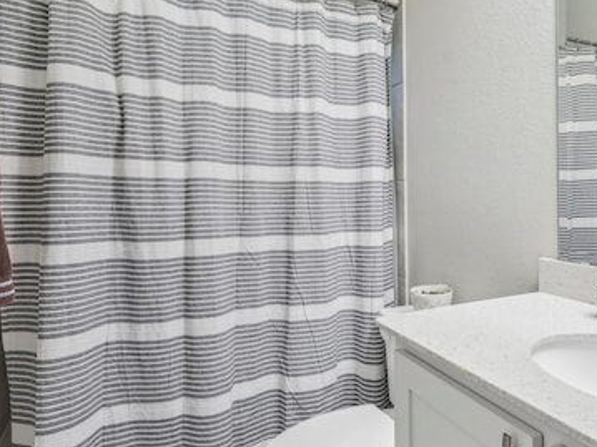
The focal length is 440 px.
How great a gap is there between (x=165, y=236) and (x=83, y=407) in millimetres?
553

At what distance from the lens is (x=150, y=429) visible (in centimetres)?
159

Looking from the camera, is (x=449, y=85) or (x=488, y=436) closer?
(x=488, y=436)

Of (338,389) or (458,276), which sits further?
(338,389)

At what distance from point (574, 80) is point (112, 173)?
4.67ft

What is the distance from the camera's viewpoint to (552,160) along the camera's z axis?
113 cm

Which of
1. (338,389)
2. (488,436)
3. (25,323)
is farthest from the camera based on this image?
(338,389)

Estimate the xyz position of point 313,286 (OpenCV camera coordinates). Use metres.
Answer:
(0.08, 0.25, 1.75)

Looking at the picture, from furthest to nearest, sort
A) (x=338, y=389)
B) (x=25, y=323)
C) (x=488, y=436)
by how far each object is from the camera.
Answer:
(x=338, y=389)
(x=25, y=323)
(x=488, y=436)

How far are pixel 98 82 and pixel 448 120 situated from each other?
1.17 metres

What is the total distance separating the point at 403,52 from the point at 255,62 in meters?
0.65

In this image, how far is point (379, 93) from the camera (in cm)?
182

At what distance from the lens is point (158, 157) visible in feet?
5.09

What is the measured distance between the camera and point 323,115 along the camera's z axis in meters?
1.75

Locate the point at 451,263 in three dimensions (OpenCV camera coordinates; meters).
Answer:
(0.59, 0.15, 1.58)

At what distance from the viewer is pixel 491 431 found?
67 centimetres

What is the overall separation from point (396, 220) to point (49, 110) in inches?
51.5

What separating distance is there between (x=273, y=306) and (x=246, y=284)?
0.14 metres

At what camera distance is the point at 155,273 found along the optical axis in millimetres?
1552

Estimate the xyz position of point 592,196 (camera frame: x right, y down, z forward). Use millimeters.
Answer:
(793, -71, 1044)

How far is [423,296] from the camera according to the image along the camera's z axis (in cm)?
155

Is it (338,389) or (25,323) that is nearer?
(25,323)

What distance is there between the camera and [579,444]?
0.52 meters
